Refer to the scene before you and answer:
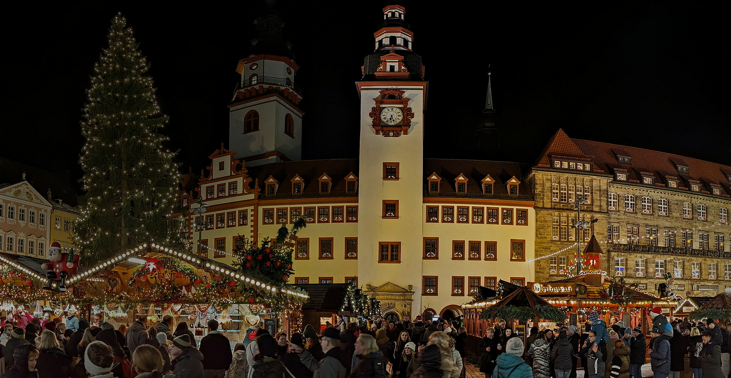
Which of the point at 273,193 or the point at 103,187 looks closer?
the point at 103,187

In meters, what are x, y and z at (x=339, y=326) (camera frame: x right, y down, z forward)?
(-0.78, 4.13, 25.24)

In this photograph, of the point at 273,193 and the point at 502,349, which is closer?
the point at 502,349

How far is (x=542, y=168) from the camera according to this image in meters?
56.3

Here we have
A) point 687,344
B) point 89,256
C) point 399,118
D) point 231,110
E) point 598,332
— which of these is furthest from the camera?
point 231,110

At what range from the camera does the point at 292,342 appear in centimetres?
1107

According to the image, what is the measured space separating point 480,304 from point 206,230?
30.9m

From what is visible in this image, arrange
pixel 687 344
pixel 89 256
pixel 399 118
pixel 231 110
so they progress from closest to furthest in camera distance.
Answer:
pixel 687 344, pixel 89 256, pixel 399 118, pixel 231 110

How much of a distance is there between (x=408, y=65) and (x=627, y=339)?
124 feet

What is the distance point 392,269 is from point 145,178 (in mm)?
22754

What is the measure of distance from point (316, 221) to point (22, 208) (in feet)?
74.3

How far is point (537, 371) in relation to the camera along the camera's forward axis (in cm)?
1605

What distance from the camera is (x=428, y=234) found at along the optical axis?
2124 inches

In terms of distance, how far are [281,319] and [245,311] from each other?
1213 millimetres

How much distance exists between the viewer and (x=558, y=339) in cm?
1725

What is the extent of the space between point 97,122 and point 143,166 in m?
2.57

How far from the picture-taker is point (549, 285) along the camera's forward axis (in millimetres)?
30862

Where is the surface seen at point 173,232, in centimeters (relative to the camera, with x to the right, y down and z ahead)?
(-788, 177, 3406)

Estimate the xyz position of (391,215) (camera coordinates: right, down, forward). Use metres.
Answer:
(1.63, 1.69, 53.27)

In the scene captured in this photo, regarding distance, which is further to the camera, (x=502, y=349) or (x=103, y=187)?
(x=103, y=187)

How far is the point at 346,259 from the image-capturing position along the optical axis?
54008mm

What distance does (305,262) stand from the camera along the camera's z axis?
2165 inches

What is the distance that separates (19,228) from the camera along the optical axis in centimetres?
6042
